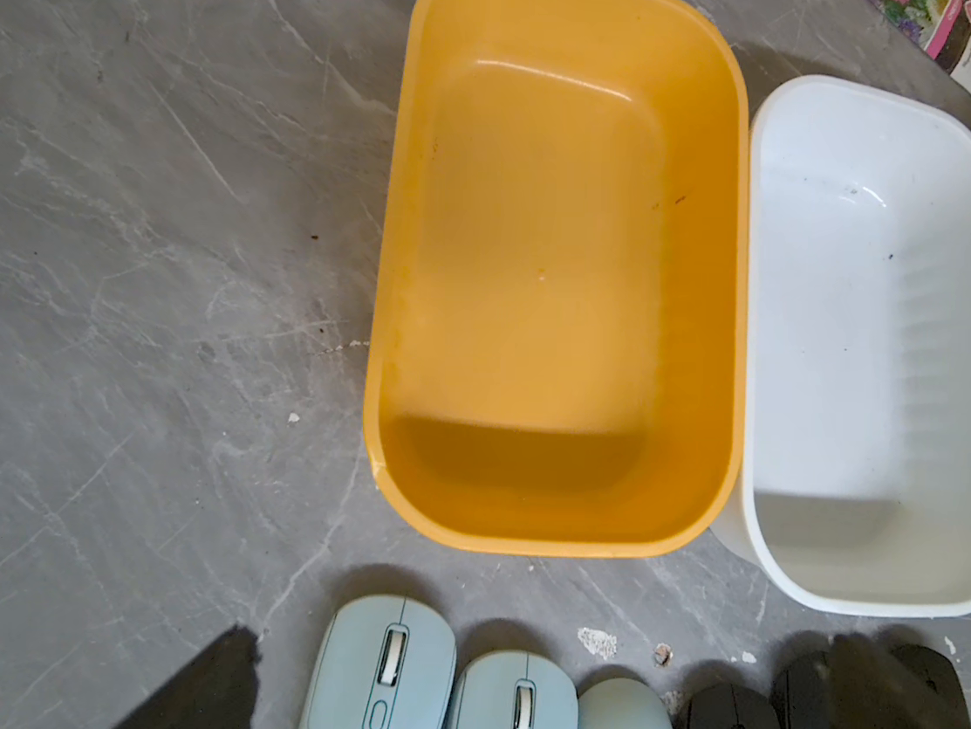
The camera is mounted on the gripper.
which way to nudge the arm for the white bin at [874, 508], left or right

Right

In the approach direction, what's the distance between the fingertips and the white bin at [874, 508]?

0.202 m

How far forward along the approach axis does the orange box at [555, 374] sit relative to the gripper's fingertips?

0.201 m

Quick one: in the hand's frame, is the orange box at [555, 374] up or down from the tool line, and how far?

Down: 0.067 m

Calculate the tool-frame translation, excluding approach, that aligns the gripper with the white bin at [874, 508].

Right: 0.201 m / down: 0.153 m

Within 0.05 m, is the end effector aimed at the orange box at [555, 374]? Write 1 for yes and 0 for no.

0

